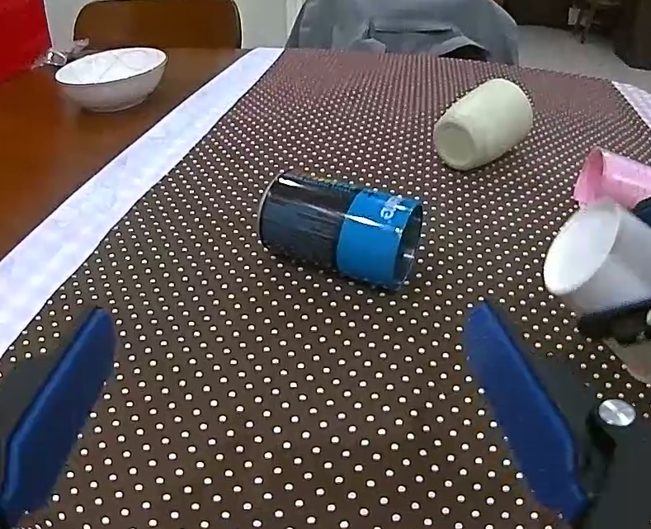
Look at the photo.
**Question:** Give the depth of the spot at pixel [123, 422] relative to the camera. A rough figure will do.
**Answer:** 27 centimetres

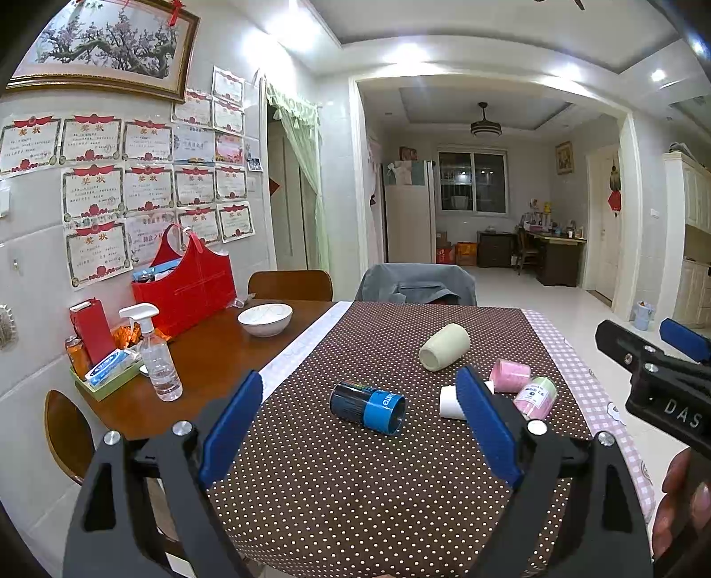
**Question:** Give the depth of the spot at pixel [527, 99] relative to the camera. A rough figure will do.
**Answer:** 244 centimetres

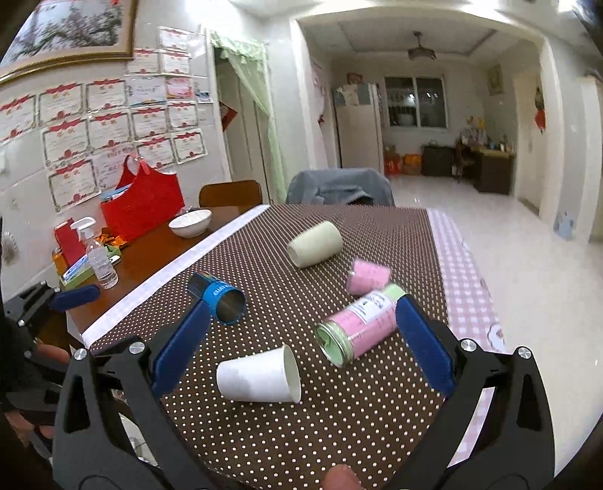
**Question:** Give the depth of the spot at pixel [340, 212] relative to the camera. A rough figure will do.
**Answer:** 77 centimetres

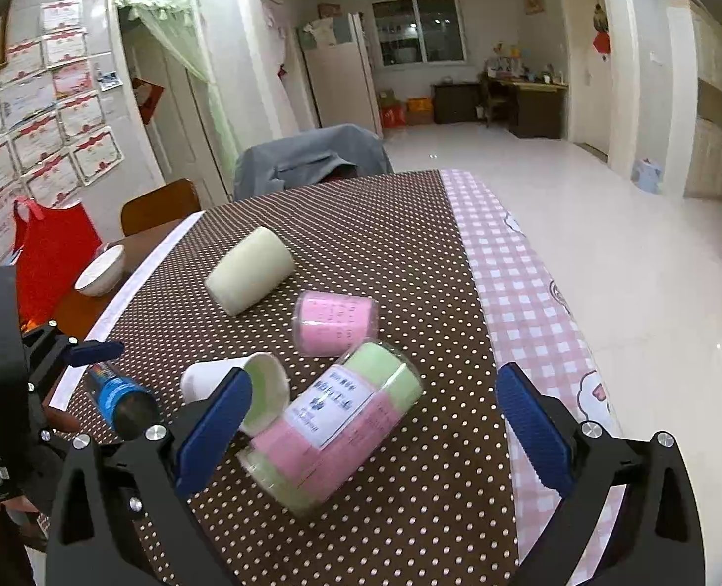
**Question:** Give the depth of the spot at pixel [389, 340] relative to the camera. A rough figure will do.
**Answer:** 30 centimetres

